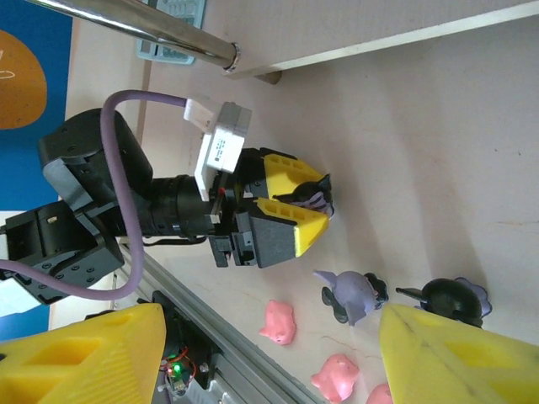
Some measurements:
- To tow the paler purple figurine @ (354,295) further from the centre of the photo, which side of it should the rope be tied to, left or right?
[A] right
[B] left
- [A] right
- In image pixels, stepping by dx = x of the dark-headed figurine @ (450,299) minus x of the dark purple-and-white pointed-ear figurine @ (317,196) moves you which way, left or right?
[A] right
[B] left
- [A] right
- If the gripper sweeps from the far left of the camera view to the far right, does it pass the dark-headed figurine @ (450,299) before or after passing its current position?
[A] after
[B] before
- [A] after
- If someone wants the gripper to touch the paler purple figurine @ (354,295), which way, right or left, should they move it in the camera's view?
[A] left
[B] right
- [B] right
